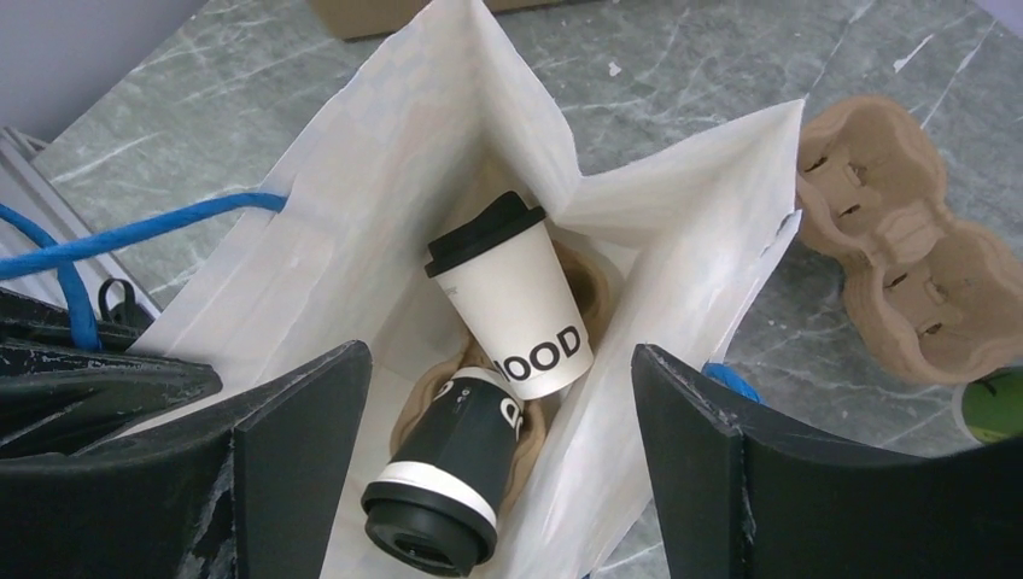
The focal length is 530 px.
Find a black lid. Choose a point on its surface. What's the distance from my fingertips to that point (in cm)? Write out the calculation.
Where the fingertips would meet: pixel (500, 353), depth ~ 14.9 cm
Black lid: pixel (506, 217), depth ~ 29.7 cm
Forward = object depth - fingertip depth = 29.7 - 14.9 = 14.8 cm
Right of the fingertips ~ -0.3 cm
Down from the fingertips ~ -5.8 cm
Total distance = sqrt(forward**2 + right**2 + down**2) = sqrt(14.8**2 + (-0.3)**2 + (-5.8)**2) = 15.9 cm
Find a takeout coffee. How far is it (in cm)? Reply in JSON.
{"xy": [495, 270], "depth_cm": 30.2}
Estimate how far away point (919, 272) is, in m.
0.399
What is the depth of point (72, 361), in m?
0.154
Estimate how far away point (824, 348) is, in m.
0.432
